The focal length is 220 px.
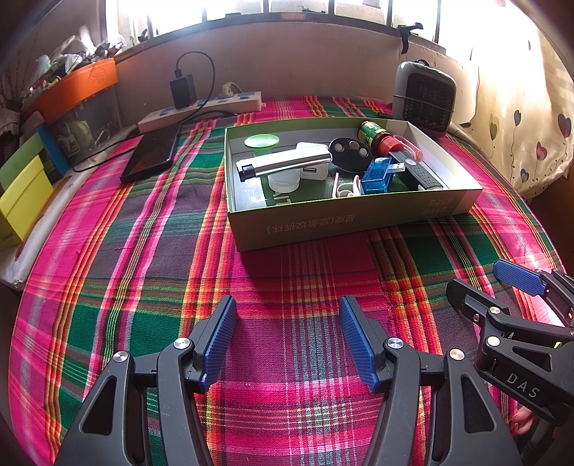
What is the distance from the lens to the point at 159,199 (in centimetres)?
19.1

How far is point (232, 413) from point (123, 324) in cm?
9.2

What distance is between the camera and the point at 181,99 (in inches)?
12.88

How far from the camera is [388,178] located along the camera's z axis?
0.588ft

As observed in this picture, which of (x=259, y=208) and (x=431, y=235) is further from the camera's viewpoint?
(x=431, y=235)

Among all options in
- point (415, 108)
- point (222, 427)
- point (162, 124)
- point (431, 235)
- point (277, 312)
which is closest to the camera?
point (222, 427)

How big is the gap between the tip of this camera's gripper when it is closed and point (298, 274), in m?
0.02

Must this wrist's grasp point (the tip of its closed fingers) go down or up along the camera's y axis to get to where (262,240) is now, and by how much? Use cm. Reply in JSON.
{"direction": "up", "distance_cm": 3.7}

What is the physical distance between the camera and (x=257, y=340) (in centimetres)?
11.3

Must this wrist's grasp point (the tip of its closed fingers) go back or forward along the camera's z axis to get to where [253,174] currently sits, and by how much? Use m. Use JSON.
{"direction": "forward", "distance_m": 0.033}

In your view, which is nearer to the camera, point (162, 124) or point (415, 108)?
point (415, 108)

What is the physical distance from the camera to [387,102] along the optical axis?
42.9 centimetres

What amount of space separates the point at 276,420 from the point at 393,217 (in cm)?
15.6

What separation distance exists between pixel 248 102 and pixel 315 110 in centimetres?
12.2

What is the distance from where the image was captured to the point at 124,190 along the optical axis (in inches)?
8.21

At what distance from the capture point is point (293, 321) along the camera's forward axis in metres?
0.12

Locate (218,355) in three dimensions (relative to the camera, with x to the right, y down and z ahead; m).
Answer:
(-0.029, 0.047, 0.082)

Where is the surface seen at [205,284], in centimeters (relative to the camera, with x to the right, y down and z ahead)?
(-5.2, 2.6, 13.4)

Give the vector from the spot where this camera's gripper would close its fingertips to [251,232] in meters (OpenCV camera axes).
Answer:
(-0.022, -0.042, 0.007)

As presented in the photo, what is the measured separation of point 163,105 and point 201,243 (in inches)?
18.82

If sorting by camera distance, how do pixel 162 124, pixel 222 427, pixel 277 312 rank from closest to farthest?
pixel 222 427 < pixel 277 312 < pixel 162 124

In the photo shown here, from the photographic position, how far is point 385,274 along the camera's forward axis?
0.14 meters

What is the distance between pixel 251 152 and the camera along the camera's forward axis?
0.23 metres

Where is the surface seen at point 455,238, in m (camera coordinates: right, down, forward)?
(0.152, -0.005, 0.157)

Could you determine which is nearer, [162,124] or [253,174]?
[253,174]

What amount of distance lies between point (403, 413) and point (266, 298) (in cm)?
9.9

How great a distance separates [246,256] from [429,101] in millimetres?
383
